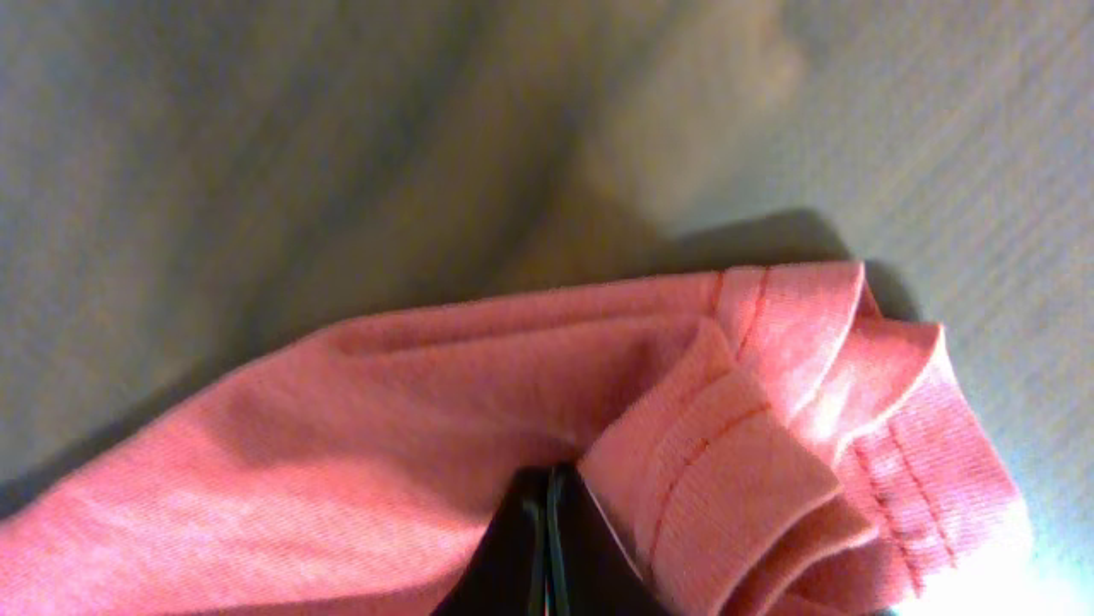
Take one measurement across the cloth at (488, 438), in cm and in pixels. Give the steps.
True span ≈ 13.9 cm
Edges: (132, 438), (983, 438)
Span in the image = 983 - 132 = 851 px
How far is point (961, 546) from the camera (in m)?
0.087
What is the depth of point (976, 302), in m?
0.088
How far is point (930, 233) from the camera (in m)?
0.085
